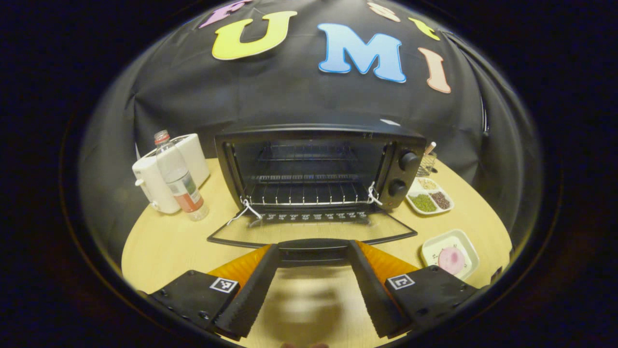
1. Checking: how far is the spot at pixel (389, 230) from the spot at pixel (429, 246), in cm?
about 11.1 cm
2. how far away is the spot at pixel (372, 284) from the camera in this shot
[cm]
about 6.9 cm
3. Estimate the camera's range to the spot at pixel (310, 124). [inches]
about 8.1 in
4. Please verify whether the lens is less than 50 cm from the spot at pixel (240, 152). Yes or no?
yes
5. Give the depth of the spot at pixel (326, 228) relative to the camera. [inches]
about 11.6 in
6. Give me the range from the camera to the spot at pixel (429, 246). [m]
about 0.219 m
